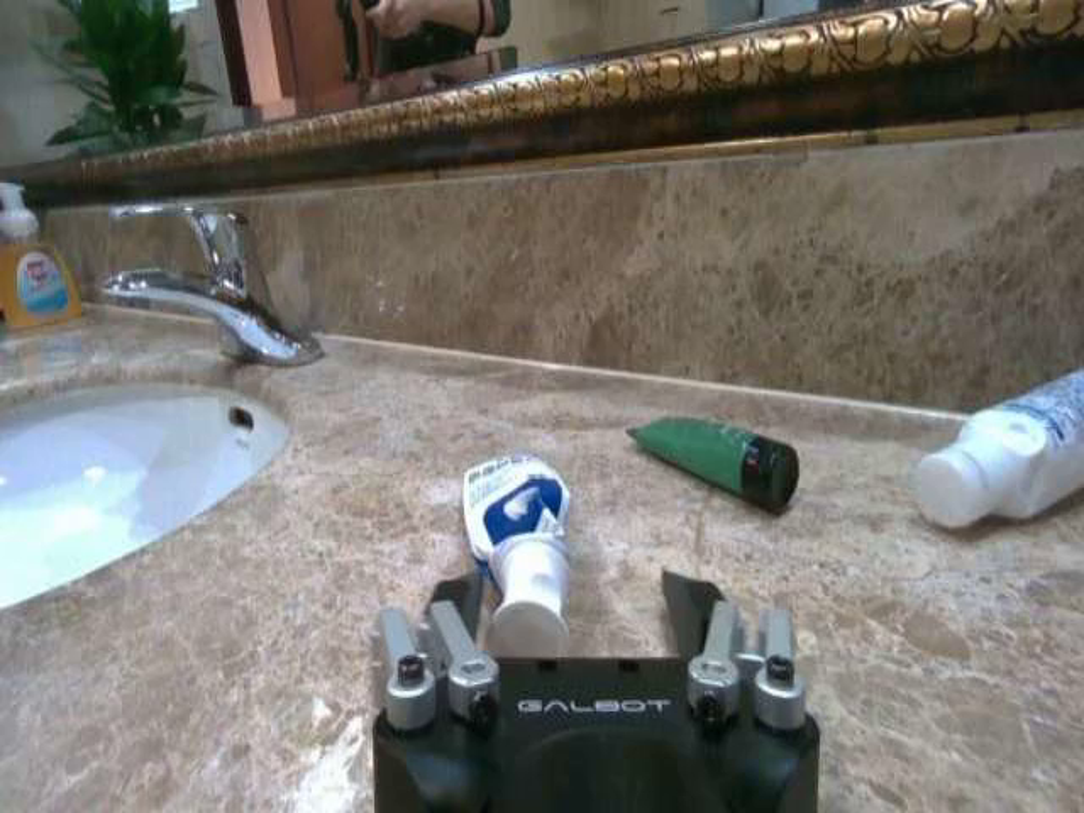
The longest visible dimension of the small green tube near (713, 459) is 3.5 inches.
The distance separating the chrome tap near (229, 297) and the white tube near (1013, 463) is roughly 24.1 inches.
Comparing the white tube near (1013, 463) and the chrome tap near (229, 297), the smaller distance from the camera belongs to the white tube.
